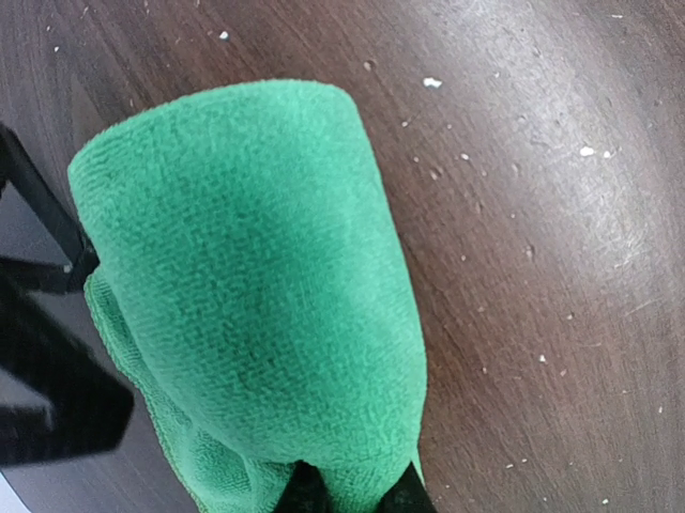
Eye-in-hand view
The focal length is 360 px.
Using the camera on the wrist, should the hand be nudged up or down to point right at the green towel at (248, 293)?
(a) up
(b) down
(a)
Looking at the gripper, is the green towel at (248, 293) off to its left or its right?
(a) right
(b) left
(b)
